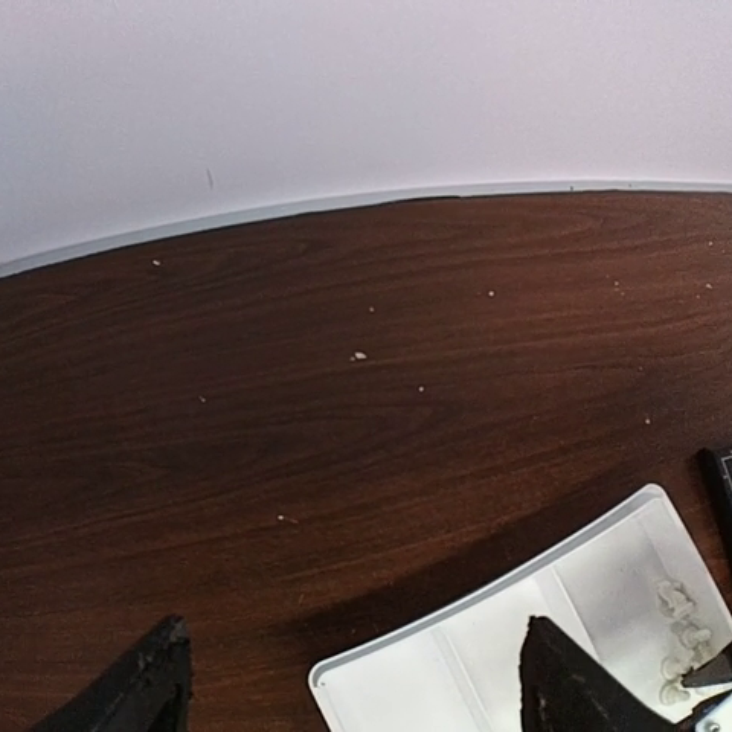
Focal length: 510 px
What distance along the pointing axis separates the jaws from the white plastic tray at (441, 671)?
~122 millimeters
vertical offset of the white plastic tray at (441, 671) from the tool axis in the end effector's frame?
down 198 millimeters
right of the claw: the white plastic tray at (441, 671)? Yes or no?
yes
